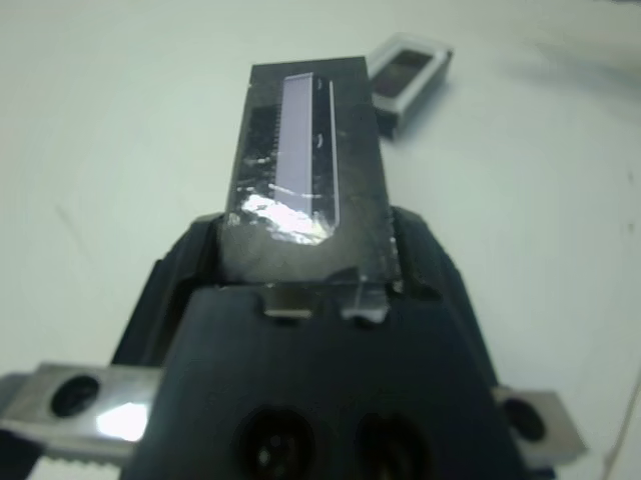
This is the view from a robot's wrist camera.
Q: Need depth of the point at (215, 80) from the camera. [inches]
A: 9.7
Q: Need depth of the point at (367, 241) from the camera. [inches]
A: 3.4
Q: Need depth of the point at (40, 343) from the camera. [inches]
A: 4.8
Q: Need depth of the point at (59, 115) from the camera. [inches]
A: 8.6
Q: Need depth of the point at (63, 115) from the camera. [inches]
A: 8.6
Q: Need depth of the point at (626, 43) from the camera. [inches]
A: 12.5
